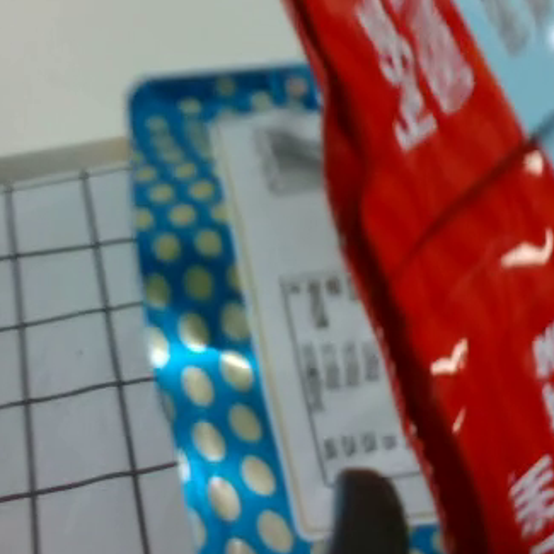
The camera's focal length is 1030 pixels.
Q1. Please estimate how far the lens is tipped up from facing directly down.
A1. 44°

